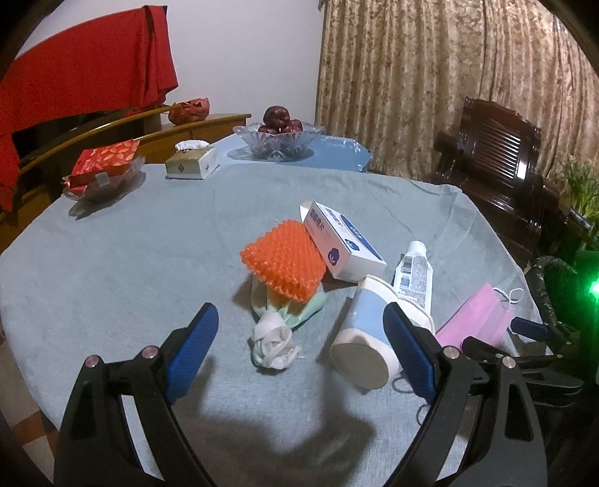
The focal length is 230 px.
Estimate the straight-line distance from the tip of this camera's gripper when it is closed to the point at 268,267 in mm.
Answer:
54

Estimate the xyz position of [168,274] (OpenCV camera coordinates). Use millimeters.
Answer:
(-160, 34, 244)

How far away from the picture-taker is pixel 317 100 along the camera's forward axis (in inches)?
88.03

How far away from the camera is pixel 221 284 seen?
0.239 metres

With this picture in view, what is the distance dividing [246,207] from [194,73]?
62.20 inches

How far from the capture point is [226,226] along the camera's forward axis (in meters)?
0.331

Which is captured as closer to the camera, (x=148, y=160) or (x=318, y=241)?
(x=318, y=241)

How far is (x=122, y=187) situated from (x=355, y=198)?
541mm

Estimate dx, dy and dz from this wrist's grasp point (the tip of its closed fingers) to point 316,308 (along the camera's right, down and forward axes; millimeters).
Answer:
(14, 22, 75)

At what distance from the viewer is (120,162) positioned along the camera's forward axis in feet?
1.328

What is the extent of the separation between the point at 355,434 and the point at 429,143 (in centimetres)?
223.7

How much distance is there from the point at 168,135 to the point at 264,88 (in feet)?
3.819

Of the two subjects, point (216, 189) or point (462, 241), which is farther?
point (216, 189)

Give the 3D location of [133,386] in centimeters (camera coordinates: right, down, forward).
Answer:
(-5.3, 4.4, 4.7)

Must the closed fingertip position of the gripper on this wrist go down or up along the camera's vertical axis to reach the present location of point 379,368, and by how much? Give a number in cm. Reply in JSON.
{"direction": "down", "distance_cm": 4.6}

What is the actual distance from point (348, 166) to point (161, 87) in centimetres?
108.0

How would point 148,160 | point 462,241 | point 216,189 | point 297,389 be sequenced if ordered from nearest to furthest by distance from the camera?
1. point 297,389
2. point 462,241
3. point 216,189
4. point 148,160

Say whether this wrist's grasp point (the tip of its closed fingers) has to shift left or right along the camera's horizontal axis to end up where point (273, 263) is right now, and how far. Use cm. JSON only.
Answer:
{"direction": "left", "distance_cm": 2.2}

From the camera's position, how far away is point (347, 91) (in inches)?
77.38

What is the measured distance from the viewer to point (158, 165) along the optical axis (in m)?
0.592

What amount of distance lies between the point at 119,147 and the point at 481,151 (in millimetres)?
2071

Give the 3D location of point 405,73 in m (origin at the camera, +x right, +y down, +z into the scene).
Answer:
(0.955, -1.585, 1.513)

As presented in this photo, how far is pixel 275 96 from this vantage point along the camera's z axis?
183.5cm

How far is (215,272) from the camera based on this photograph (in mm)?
253

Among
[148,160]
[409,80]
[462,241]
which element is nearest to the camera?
[462,241]

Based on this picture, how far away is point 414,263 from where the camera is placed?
25.1cm

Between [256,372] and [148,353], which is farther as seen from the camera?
[256,372]
